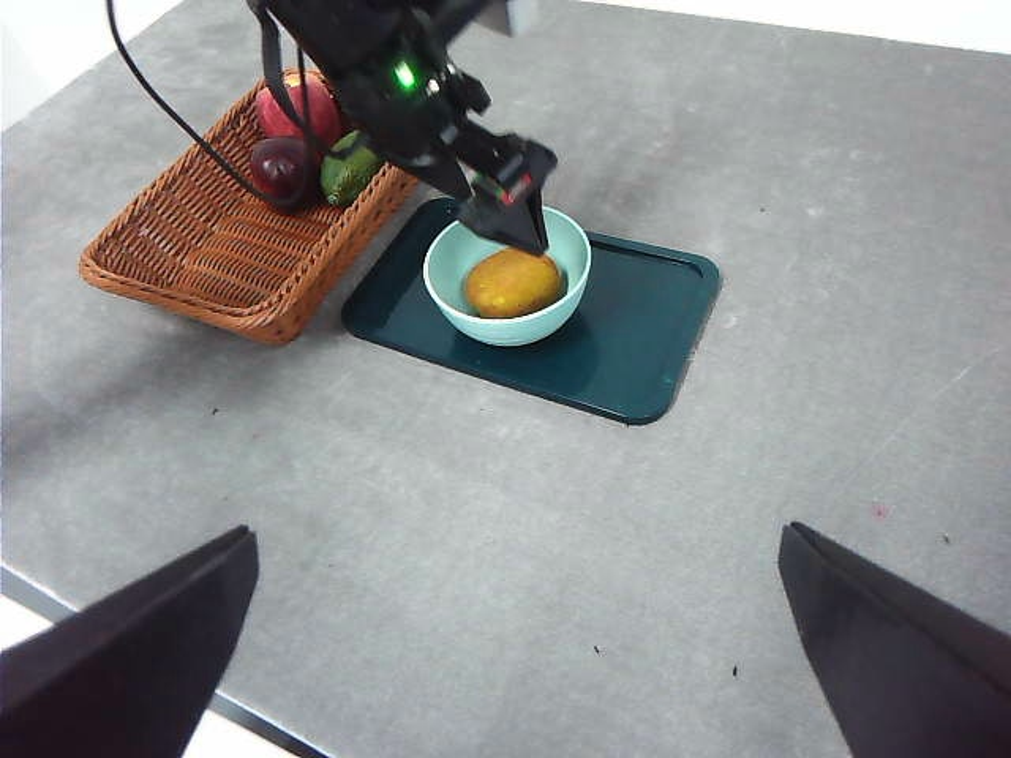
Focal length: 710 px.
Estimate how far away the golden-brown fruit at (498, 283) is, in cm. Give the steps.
Physical size ≈ 7.4 cm
Opposite edges: (463, 283), (564, 283)
Size in pixels = 564 - 463 = 101 px
Distance = focal length * physical size / size in pixels = 710 * 7.4 / 101 = 52.0 cm
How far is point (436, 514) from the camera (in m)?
0.458
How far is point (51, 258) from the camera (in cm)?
65.1
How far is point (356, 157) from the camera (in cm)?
59.3
